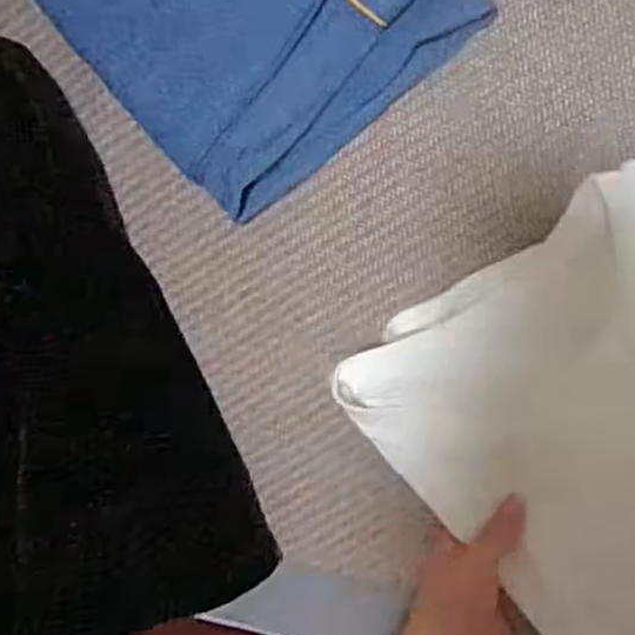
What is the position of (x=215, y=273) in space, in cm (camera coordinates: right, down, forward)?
(-6.6, -3.3, 57.7)

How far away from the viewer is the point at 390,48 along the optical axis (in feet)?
1.631

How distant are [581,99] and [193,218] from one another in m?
0.273

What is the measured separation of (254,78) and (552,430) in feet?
0.941

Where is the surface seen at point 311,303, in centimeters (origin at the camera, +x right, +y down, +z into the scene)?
(-0.1, -1.1, 56.6)

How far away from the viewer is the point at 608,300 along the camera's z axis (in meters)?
0.451

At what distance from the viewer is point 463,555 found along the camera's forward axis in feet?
1.573

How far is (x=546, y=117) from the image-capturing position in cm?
49.1

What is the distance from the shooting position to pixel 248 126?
1.733 ft

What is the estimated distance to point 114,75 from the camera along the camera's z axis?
1.772ft

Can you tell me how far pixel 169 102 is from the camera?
0.537m

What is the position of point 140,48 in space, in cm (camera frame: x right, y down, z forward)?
(-11.0, -17.4, 52.9)

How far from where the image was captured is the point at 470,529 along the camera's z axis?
0.487 meters

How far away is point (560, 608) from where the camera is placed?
488 mm

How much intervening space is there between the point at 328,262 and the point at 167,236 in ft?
0.368

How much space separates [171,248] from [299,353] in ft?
0.370

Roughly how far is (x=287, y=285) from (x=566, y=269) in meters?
0.197

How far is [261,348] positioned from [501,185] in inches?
7.87
